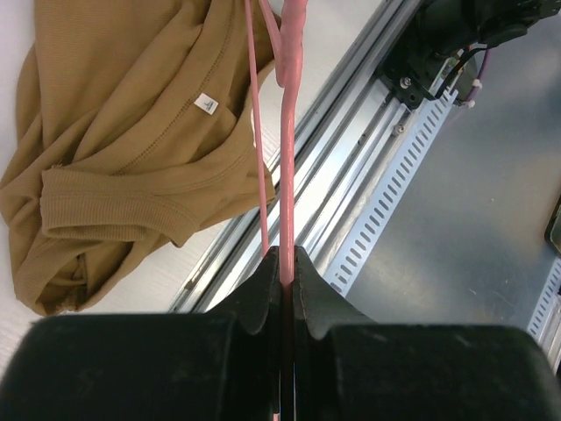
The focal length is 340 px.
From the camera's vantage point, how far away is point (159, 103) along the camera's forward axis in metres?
0.253

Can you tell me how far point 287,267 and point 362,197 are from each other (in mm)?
287

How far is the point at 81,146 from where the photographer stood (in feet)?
0.789

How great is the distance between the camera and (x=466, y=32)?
0.359m

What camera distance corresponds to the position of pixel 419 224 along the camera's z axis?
0.423 meters

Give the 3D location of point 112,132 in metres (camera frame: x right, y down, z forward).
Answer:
(-0.126, -0.058, 0.248)

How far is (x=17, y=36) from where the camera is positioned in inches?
9.34

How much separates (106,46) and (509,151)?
1.737 feet

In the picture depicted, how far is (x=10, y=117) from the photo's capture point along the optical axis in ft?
0.777

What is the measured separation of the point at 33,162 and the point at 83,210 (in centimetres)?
5.4

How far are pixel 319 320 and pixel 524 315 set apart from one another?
60.2 centimetres

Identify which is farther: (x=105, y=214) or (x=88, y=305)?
(x=88, y=305)

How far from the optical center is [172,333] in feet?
0.108

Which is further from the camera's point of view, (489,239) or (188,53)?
(489,239)

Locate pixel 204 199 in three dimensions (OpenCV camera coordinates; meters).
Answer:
(-0.060, -0.009, 0.256)

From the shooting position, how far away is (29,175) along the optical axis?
224 millimetres

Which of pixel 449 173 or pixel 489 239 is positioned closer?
pixel 449 173
